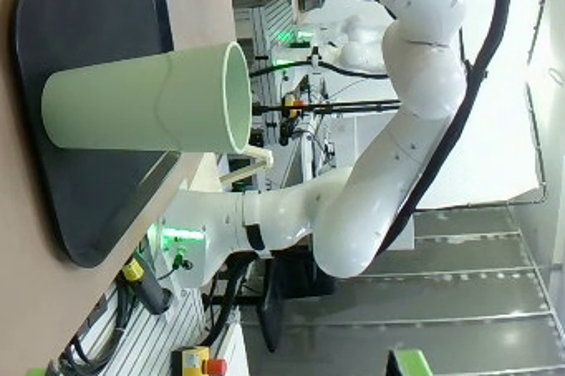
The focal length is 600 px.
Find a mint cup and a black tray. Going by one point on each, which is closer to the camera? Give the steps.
Mint cup: pixel (184, 101), depth ≈ 41.7 cm
Black tray: pixel (85, 14), depth ≈ 56.0 cm
Depths: 41.7 < 56.0
Answer: mint cup
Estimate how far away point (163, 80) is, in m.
0.426
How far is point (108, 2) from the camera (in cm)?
60.5
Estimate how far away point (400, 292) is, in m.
4.264
